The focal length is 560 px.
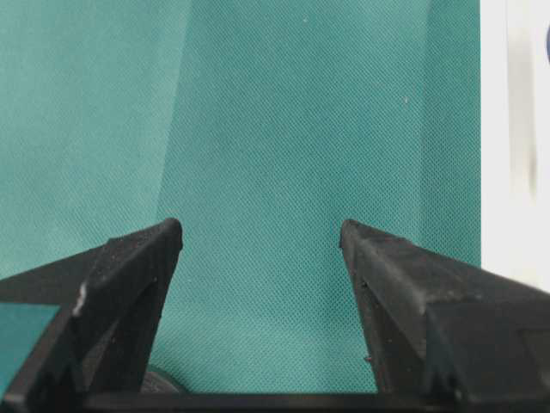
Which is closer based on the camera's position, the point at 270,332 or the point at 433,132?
the point at 270,332

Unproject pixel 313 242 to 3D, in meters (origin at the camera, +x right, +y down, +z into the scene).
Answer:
(0.018, 0.012, 0.247)

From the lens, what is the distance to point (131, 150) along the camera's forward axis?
255 mm

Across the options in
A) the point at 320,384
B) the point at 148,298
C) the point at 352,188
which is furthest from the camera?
the point at 352,188

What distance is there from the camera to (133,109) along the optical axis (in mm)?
260

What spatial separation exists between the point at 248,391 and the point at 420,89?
0.159m

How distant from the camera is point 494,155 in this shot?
0.710 ft

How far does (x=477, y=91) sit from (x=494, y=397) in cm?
21.7

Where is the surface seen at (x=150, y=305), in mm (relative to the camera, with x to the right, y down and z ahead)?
(-28, 21, 131)

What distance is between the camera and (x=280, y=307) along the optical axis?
0.240 m

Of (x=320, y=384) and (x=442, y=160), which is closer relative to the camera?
(x=320, y=384)

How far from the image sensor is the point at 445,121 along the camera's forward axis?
0.262 m

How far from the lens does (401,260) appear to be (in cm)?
11.3

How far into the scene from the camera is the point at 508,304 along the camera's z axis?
0.089 m

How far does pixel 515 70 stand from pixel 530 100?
1.6 cm

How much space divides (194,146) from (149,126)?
0.076ft

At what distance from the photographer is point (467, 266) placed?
0.359ft

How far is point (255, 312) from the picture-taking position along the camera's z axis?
0.239 metres

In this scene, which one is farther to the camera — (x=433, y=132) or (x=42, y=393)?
(x=433, y=132)

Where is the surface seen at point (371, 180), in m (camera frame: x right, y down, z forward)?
(0.046, -0.016, 0.255)

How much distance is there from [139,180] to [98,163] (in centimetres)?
2.1

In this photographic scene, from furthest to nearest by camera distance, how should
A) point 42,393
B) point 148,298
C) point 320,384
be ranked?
point 320,384 → point 148,298 → point 42,393

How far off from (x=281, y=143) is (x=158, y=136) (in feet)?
0.186
